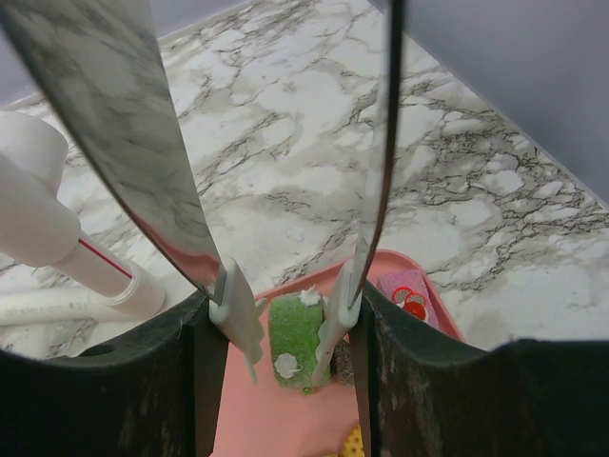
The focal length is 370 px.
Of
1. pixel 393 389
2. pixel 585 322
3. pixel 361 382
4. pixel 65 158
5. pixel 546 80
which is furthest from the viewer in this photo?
pixel 546 80

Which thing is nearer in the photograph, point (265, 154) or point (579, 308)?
point (579, 308)

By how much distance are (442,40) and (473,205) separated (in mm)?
208

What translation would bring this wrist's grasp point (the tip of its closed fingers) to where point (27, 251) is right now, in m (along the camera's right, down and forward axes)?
(-0.125, -0.010, 0.023)

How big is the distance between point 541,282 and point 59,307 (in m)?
0.35

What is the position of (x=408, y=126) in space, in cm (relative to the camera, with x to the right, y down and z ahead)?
(9.3, -9.7, 34.3)

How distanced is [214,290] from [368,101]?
0.30 metres

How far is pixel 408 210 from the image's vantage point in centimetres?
30.3

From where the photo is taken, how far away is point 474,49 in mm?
371

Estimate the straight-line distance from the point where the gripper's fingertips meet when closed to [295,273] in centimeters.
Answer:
14.1

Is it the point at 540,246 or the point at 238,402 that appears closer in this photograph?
the point at 238,402

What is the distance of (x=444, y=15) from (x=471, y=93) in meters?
0.10

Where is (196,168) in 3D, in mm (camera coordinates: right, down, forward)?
(-105, -59, 352)

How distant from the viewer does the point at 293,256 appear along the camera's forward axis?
0.974 ft

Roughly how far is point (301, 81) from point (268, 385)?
0.971ft

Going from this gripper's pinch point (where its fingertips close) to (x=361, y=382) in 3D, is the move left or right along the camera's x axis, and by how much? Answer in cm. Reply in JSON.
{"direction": "right", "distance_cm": 2.1}

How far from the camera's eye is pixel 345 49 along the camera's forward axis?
15.88 inches

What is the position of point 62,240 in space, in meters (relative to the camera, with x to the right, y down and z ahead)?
(-0.120, 0.004, 0.181)

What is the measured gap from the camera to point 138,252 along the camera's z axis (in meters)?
0.32

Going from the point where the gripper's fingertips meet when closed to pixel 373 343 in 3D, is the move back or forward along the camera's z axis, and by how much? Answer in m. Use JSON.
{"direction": "back", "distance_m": 0.061}

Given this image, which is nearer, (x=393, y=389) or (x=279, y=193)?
(x=393, y=389)

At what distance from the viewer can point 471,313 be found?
0.26 m

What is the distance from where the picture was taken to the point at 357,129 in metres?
0.35

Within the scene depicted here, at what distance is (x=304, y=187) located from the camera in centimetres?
32.6

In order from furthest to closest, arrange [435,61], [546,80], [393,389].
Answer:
[435,61] → [546,80] → [393,389]

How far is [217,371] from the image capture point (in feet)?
0.37

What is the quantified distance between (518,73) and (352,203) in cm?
20.1
